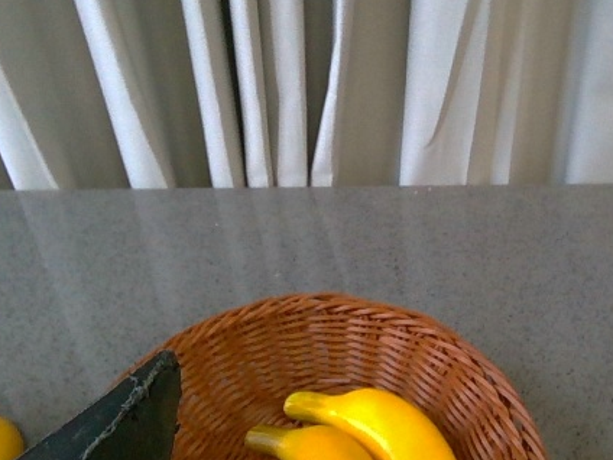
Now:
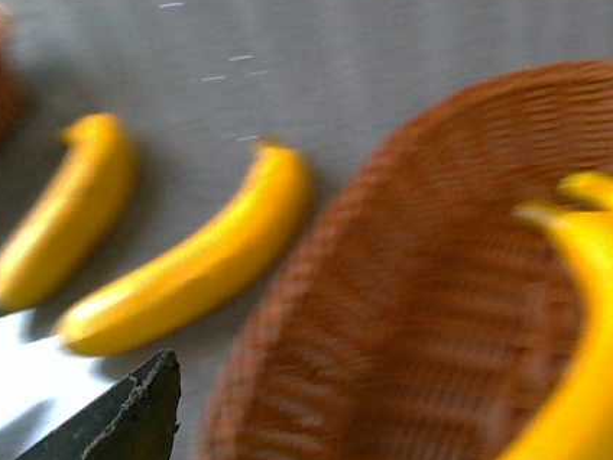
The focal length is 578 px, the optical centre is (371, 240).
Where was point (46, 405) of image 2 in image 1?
out of view
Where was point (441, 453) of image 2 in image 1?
out of view
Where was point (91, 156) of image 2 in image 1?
out of view
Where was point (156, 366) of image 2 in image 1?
on the gripper
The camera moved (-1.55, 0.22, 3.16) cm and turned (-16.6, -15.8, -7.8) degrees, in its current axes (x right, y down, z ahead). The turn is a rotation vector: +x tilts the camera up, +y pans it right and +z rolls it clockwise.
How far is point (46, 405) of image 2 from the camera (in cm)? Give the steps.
Same point in image 1: out of view, so can't triangulate
Depth by eye: about 30.0 cm
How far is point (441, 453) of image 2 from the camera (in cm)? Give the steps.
Same point in image 1: out of view, so can't triangulate
Depth by eye: about 23.6 cm
